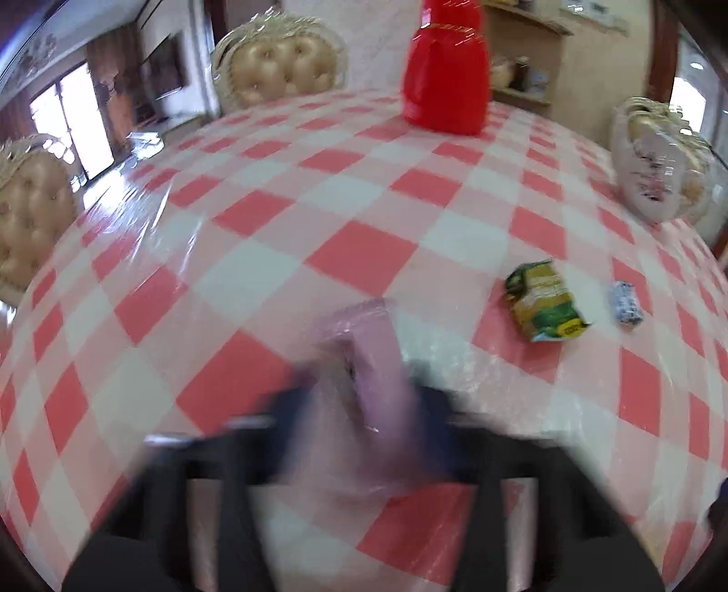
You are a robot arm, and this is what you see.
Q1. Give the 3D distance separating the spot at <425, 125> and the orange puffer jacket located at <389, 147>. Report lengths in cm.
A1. No orange puffer jacket in view, so I can't say.

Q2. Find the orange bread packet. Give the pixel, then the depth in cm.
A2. I can't find the orange bread packet in this picture.

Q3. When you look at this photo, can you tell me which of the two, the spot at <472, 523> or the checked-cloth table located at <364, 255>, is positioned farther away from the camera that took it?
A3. the checked-cloth table located at <364, 255>

